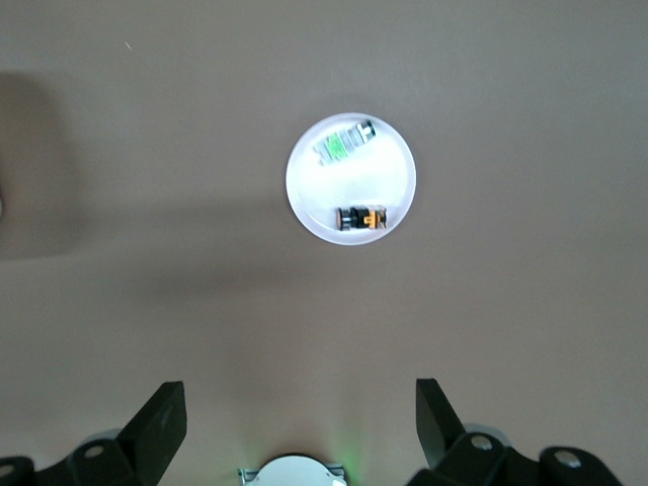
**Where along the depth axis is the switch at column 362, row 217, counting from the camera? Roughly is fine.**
approx. 22 inches

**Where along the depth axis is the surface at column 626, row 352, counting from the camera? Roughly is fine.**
approx. 26 inches

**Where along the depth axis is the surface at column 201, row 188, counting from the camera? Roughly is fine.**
approx. 22 inches

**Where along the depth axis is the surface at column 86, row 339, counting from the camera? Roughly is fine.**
approx. 25 inches

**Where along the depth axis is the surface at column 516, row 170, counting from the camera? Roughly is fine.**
approx. 22 inches

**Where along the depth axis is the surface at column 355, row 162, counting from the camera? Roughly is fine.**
approx. 22 inches

